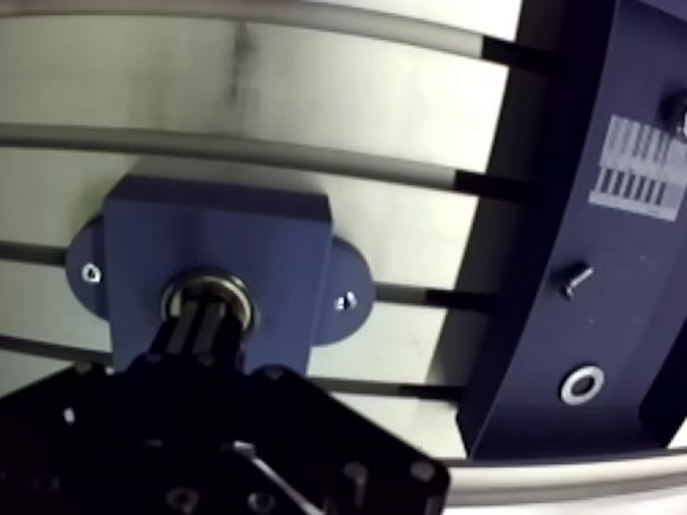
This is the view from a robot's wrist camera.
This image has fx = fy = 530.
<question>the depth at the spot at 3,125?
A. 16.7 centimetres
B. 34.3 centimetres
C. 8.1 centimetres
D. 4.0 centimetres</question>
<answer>A. 16.7 centimetres</answer>
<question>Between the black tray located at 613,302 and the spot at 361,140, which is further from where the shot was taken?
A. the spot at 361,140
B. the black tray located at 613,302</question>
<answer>B. the black tray located at 613,302</answer>
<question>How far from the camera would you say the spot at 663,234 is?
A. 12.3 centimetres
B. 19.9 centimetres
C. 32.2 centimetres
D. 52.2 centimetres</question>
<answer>B. 19.9 centimetres</answer>
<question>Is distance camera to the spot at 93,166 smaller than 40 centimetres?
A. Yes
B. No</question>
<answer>A. Yes</answer>
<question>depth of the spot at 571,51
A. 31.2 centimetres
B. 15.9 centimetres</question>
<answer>B. 15.9 centimetres</answer>
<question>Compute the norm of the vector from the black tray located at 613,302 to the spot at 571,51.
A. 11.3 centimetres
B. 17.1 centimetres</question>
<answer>A. 11.3 centimetres</answer>
